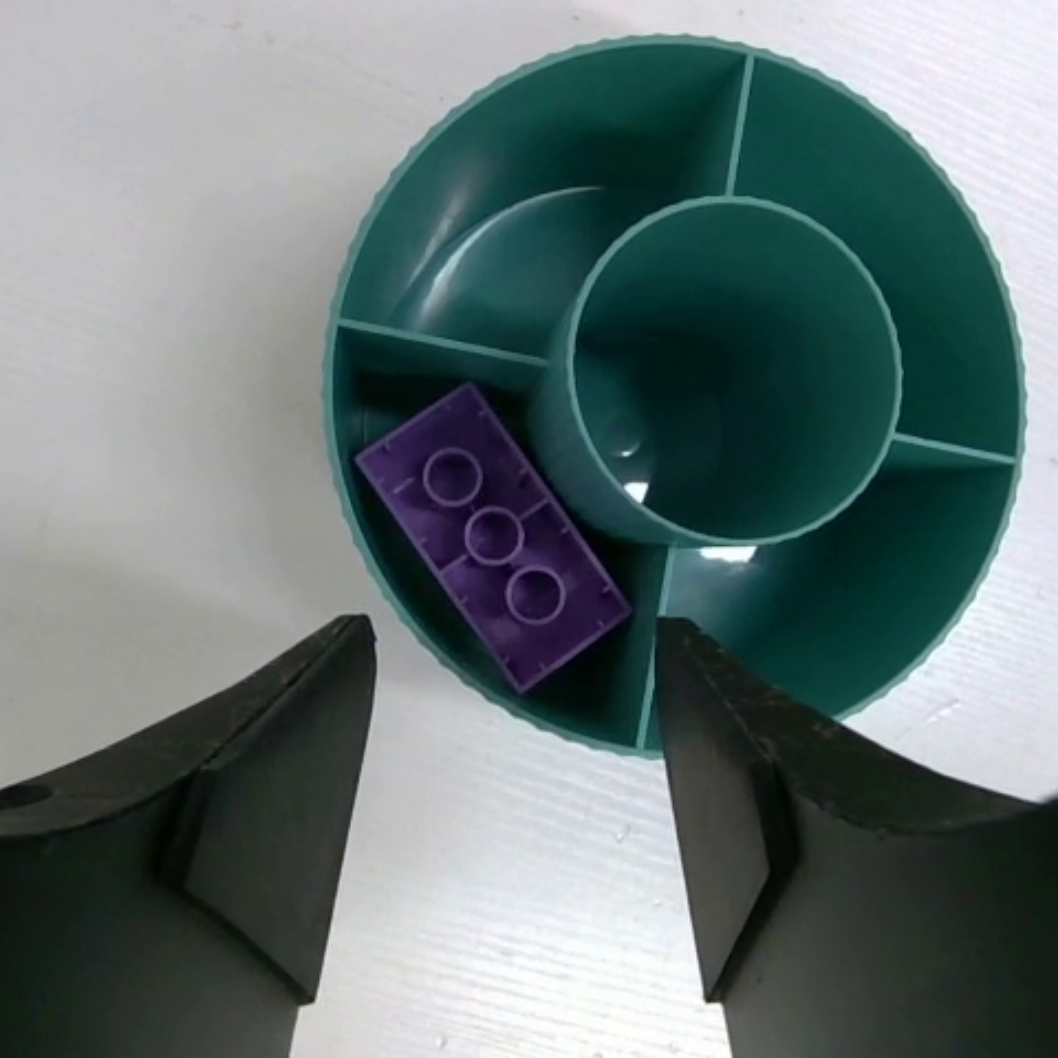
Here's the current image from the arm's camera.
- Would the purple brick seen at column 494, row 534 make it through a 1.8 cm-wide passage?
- No.
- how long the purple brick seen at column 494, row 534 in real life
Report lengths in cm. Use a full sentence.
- The span of the purple brick seen at column 494, row 534 along its longest direction is 6.3 cm.
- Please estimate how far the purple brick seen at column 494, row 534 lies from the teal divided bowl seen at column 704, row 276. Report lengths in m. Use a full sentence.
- The purple brick seen at column 494, row 534 and the teal divided bowl seen at column 704, row 276 sit about 0.071 m from each other.
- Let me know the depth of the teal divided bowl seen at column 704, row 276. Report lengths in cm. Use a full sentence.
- The camera is separated from the teal divided bowl seen at column 704, row 276 by 18.1 cm.
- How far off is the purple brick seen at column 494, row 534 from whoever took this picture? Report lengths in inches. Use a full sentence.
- Measured from the camera, the purple brick seen at column 494, row 534 is 7.6 in away.
